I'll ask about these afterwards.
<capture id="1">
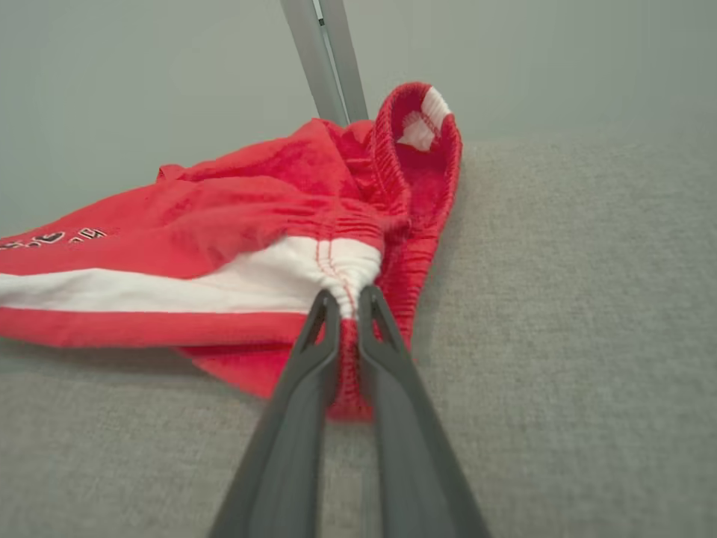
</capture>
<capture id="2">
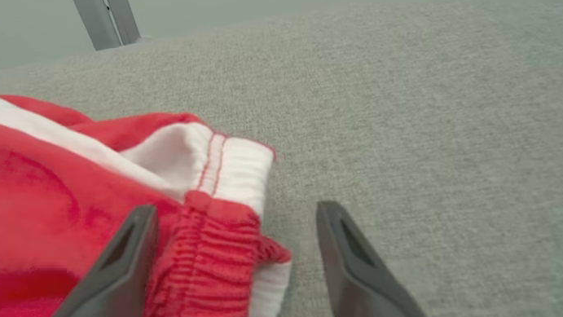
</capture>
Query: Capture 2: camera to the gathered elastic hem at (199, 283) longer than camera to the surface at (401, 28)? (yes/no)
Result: No
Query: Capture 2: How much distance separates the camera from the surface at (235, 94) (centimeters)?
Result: 20.0
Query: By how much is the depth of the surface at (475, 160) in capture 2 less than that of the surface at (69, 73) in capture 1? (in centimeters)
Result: 39.1
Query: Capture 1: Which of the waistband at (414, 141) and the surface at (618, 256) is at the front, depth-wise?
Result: surface at (618, 256)
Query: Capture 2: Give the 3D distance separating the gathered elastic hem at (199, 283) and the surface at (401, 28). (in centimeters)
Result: 20.7
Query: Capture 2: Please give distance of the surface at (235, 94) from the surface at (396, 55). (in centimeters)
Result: 8.5
